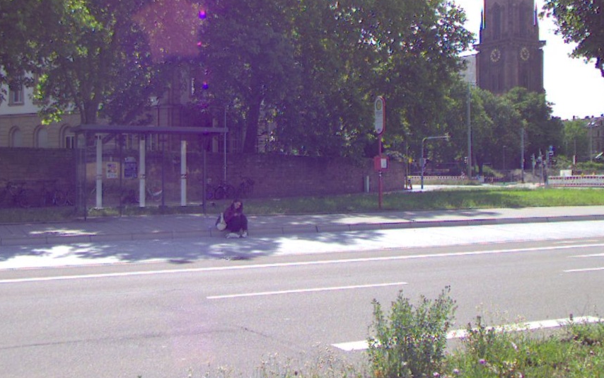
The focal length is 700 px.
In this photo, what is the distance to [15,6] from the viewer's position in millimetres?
17980

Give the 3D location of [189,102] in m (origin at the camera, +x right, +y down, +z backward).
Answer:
(-7.17, -5.20, -43.32)

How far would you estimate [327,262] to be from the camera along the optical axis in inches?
461

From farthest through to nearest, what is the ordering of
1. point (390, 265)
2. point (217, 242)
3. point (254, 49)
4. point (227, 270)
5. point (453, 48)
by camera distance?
point (453, 48) > point (254, 49) > point (217, 242) > point (390, 265) > point (227, 270)

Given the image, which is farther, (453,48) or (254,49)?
(453,48)

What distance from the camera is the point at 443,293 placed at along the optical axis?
874cm

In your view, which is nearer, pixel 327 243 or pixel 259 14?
pixel 327 243

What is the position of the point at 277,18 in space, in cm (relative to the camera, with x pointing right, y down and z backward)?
(-121, -785, -3311)

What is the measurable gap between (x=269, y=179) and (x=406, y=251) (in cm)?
2564

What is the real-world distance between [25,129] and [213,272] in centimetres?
5062

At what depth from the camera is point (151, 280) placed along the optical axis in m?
9.80

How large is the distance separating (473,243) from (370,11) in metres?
22.2

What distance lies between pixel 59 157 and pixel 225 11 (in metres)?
9.99

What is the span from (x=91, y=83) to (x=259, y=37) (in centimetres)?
719

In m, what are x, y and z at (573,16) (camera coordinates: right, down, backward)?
(13.02, -8.11, -35.72)

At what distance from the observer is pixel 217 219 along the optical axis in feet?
56.7

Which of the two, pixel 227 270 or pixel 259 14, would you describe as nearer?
pixel 227 270

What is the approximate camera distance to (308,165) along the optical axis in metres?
42.9

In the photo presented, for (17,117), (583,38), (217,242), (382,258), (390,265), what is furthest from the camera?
(17,117)

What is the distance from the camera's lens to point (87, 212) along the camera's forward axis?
64.6 feet

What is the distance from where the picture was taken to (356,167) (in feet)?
163

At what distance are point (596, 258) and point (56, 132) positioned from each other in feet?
162

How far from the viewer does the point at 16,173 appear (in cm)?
2577
